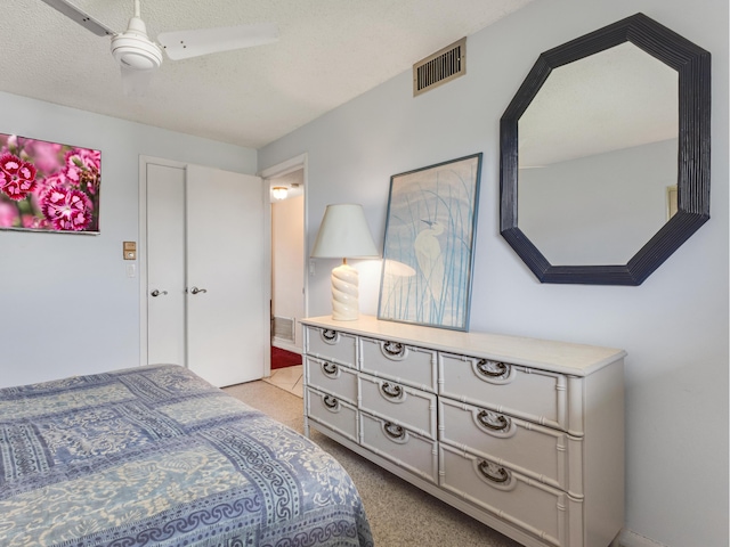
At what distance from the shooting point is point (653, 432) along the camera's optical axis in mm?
1472

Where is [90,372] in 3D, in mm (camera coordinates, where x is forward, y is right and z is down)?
(2982, -2101, 756)

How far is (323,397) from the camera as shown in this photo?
233 cm

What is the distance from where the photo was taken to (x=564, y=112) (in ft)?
5.59

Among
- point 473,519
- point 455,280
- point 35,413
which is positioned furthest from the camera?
point 455,280

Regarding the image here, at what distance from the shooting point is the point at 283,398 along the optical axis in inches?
130

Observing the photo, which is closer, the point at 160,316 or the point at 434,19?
the point at 434,19

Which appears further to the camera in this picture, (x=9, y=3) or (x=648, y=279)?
(x=9, y=3)

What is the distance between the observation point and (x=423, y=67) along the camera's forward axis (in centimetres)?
228

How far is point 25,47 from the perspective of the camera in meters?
2.12

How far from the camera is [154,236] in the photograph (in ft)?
11.0

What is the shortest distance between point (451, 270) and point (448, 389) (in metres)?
0.68

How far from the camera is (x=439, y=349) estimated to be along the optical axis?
65.3 inches

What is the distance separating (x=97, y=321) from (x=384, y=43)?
2.86m

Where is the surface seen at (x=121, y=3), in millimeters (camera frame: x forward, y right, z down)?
(1763, -1102, -1221)

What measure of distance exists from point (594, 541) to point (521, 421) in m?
0.45

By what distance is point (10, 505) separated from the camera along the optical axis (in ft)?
2.58

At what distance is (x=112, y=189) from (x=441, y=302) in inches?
109

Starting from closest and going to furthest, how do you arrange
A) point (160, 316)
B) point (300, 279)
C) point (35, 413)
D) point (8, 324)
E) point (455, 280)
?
point (35, 413), point (455, 280), point (8, 324), point (160, 316), point (300, 279)

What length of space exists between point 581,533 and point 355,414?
113 centimetres

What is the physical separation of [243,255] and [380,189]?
5.71ft

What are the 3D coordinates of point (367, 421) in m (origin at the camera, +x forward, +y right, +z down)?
(2.03, 0.01, 0.77)

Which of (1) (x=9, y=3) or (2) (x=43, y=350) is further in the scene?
(2) (x=43, y=350)
